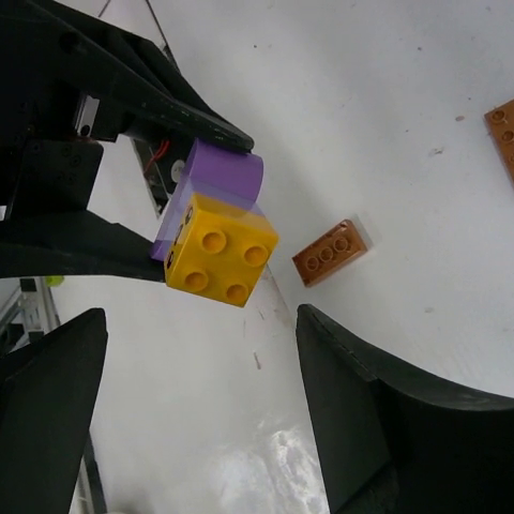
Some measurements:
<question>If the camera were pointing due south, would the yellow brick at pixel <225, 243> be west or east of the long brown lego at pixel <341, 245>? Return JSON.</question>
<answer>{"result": "east"}</answer>
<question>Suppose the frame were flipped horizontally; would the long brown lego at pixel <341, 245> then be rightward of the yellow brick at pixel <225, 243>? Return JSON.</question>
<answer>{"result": "no"}</answer>
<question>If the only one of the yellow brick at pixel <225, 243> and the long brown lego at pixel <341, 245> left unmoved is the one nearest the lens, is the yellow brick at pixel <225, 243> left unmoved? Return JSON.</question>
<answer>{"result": "yes"}</answer>
